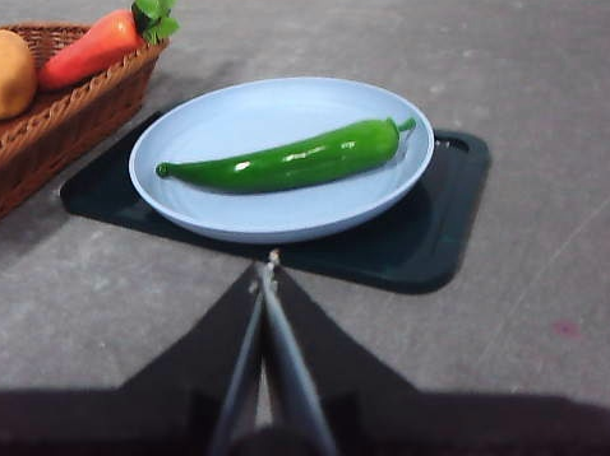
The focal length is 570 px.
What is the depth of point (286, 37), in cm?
63.6
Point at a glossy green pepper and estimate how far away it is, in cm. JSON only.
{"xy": [286, 158], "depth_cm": 35.9}
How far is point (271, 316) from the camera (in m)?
0.11
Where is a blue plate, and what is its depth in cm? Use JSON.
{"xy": [215, 126], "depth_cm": 44.5}
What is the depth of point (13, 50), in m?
0.48
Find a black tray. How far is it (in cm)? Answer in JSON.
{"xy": [421, 228], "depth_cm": 33.1}
